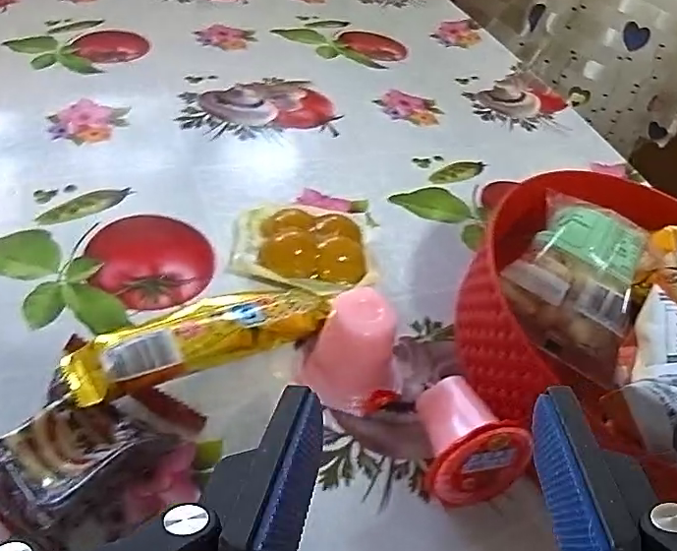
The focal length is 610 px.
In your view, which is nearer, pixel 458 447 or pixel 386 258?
pixel 458 447

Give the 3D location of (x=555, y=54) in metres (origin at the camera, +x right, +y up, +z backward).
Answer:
(0.337, 0.350, -0.867)

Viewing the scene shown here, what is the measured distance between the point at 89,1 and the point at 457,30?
14.83 inches

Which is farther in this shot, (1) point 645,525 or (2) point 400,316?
(2) point 400,316

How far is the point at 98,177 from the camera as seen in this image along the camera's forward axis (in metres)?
0.33

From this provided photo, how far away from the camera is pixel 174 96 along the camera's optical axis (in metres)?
0.41

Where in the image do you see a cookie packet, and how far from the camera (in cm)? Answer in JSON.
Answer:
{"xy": [74, 457], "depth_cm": 18.9}

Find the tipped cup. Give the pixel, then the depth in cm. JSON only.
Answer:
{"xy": [467, 457], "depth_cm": 21.2}

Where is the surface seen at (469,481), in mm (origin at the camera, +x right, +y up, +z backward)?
(49, -80, -222)

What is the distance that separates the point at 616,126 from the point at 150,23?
2.565 ft

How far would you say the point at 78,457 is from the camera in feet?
0.62

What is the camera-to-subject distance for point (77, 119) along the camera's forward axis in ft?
1.19

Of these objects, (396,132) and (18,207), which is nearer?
(18,207)

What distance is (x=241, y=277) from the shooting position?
0.30m

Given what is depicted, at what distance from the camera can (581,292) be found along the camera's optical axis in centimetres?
27.2

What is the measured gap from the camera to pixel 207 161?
36.0cm

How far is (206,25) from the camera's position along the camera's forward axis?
20.03 inches

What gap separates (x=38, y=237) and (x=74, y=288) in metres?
0.04

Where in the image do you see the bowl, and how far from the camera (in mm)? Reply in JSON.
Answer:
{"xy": [506, 319], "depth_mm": 236}

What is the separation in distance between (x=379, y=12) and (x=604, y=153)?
12.01 inches
